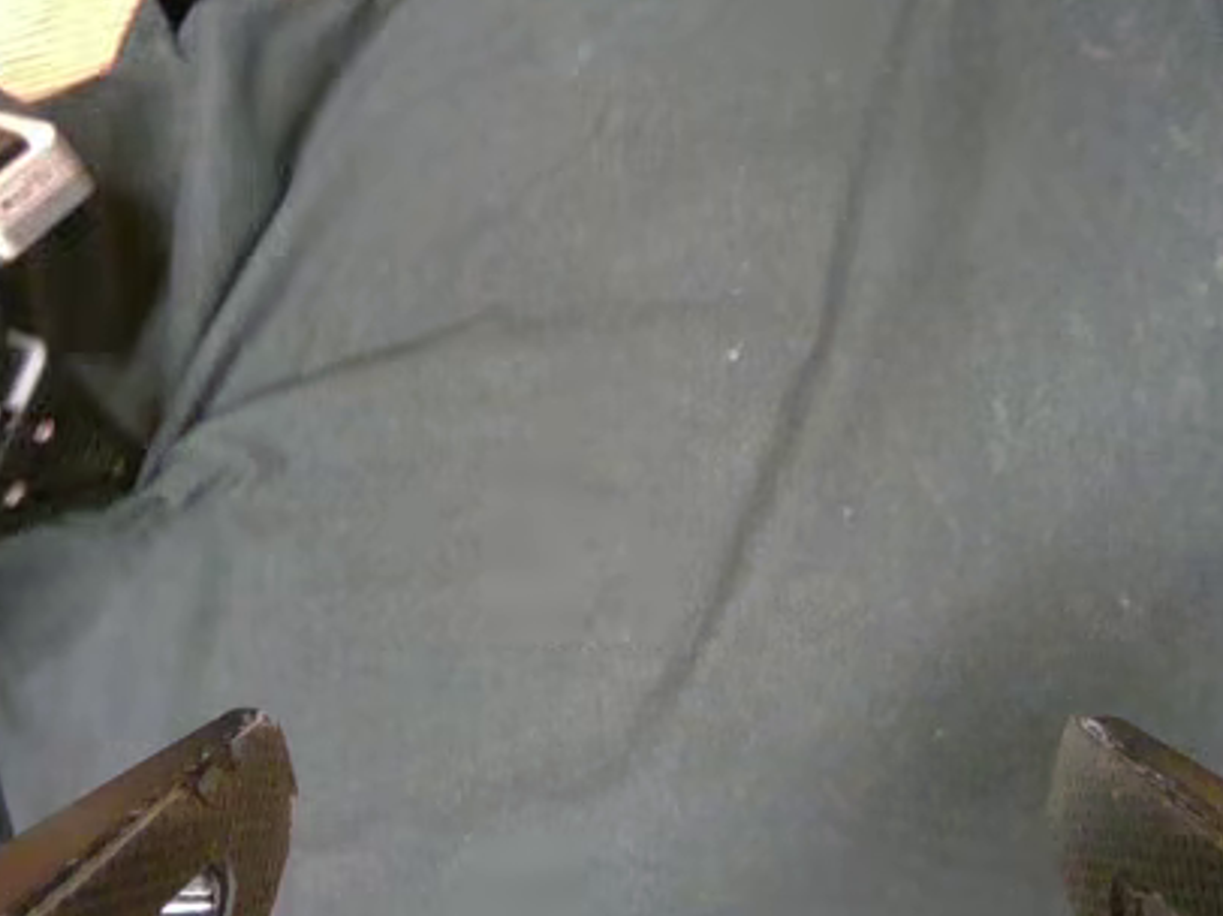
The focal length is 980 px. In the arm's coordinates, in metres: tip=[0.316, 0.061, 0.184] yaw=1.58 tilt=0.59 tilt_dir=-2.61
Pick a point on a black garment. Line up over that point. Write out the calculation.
Black garment: pixel (742, 363)
Going straight down, the gripper lands at: (887, 580)
Error right in the picture ≈ -0.043 m
Error up in the picture ≈ 0.064 m
Picture right, in the arm's axes = (cos(yaw), sin(yaw)) = (cos(1.58), sin(1.58)) = (-0.009, 1.000)
Picture up, in the arm's axes = (-sin(yaw), cos(yaw)) = (-1.000, -0.009)
Move = error right * picture right + error up * picture up = -0.043 * (-0.009, 1.000) + 0.064 * (-1.000, -0.009) = (-0.064, -0.044) m
Goal = tip + move = (0.316, 0.061) + (-0.064, -0.044) = (0.252, 0.017) m
Length of the move = sqrt((-0.064)^2 + (-0.044)^2) = 0.078 m
Lined up already (within 0.02 m)? 0.078 >= 0.02, so no
